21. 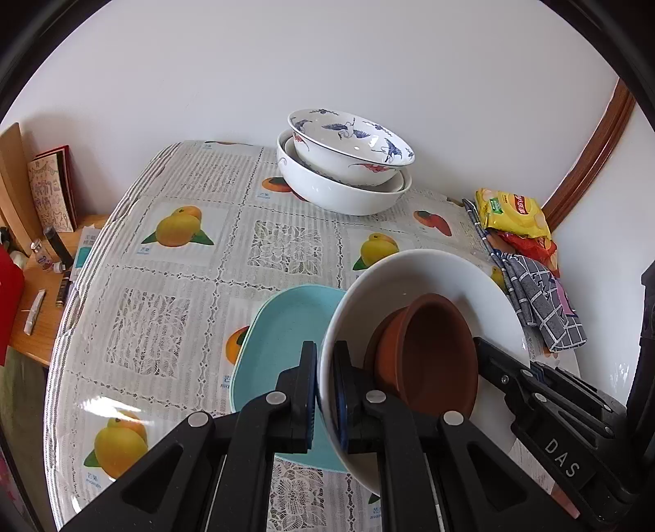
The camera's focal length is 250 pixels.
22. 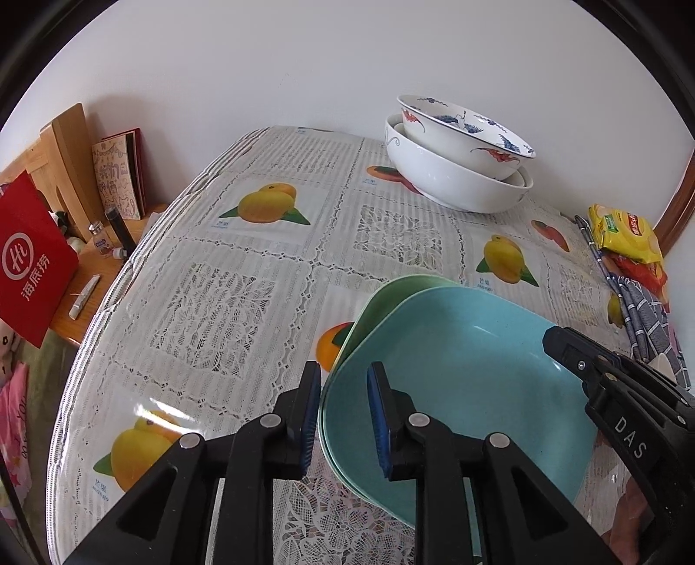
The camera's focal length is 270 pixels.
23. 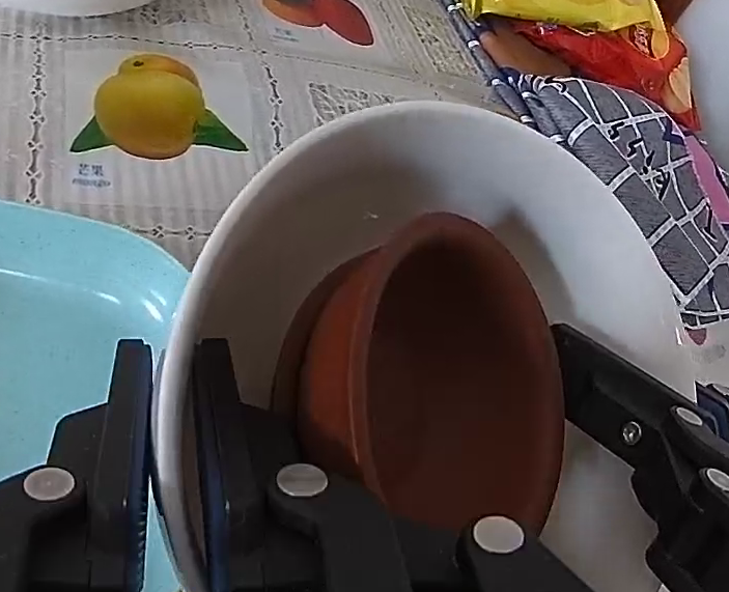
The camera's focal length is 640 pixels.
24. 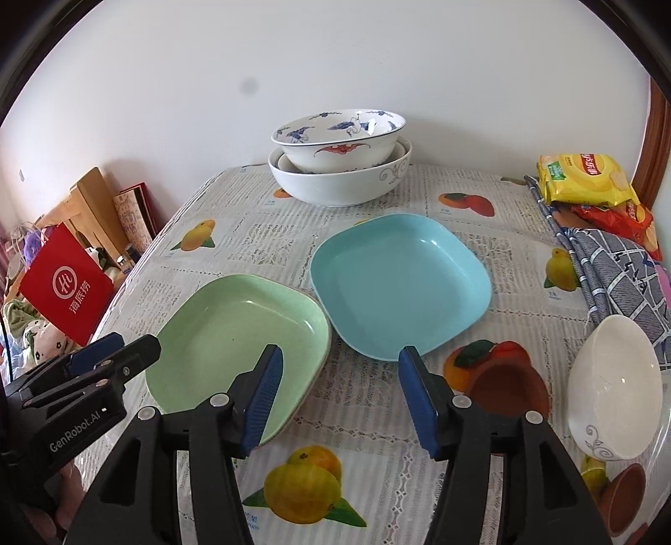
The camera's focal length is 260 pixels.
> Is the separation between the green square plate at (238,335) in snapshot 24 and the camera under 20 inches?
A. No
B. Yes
B
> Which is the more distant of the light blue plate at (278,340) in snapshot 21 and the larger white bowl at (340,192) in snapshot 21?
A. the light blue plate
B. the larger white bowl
B
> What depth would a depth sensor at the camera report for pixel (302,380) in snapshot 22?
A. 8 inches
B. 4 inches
B
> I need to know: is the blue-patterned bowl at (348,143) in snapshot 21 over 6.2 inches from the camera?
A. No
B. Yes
B
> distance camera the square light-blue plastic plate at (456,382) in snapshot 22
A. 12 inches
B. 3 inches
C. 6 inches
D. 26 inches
C
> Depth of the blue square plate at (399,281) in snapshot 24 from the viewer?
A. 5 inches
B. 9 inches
B
